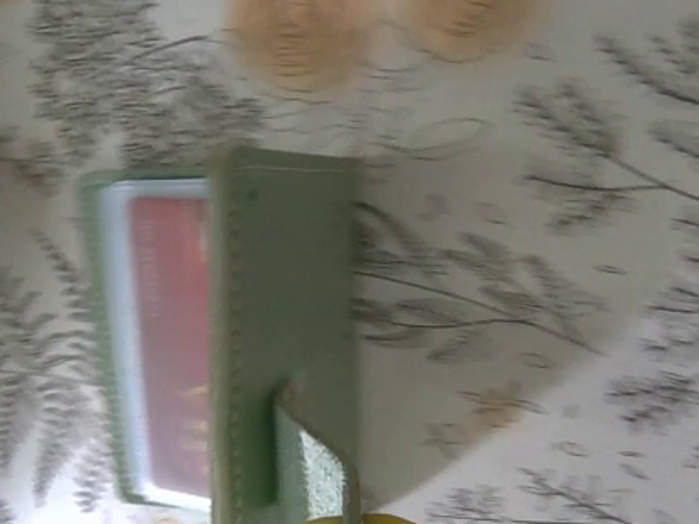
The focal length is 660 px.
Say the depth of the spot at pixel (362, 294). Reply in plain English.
Looking through the camera, the spot at pixel (362, 294) is about 6.8 in away.
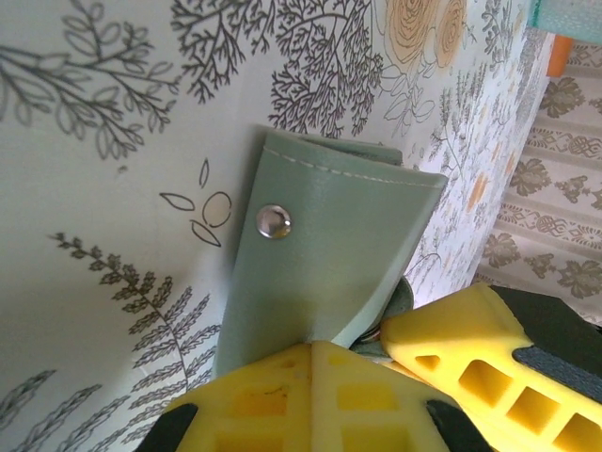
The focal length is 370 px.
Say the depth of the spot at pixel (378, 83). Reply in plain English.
Looking through the camera, the spot at pixel (378, 83) is about 4.2 in away.
